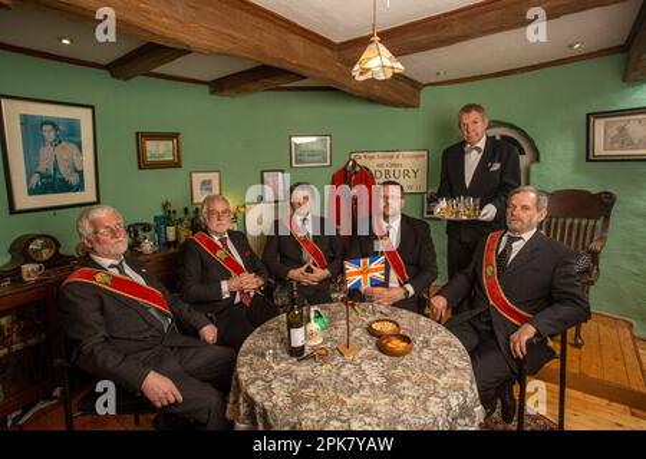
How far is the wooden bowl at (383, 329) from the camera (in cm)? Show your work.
Edges: (367, 331), (399, 324)
Real size ~ 14.9 cm
Size in the image = sqrt((399 - 367)**2 + (331 - 324)**2) = 33 px
Focal length ~ 360 px
Distance from the camera = focal length * real size / size in the image = 360 * 14.9 / 33 = 162.5 cm
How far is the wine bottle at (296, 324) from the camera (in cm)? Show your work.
Edges: (293, 282), (298, 358)
Real size ~ 29.6 cm
Size in the image = sqrt((298 - 293)**2 + (358 - 282)**2) = 76 px
Distance from the camera = focal length * real size / size in the image = 360 * 29.6 / 76 = 140.2 cm
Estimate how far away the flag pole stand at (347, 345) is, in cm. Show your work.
Edges: (345, 298), (350, 358)
Real size ~ 24.3 cm
Size in the image = sqrt((350 - 345)**2 + (358 - 298)**2) = 60 px
Distance from the camera = focal length * real size / size in the image = 360 * 24.3 / 60 = 145.8 cm
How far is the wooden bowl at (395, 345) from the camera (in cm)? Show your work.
Edges: (376, 345), (413, 345)
Real size ~ 15.0 cm
Size in the image = 413 - 376 = 37 px
Distance from the camera = focal length * real size / size in the image = 360 * 15.0 / 37 = 145.9 cm
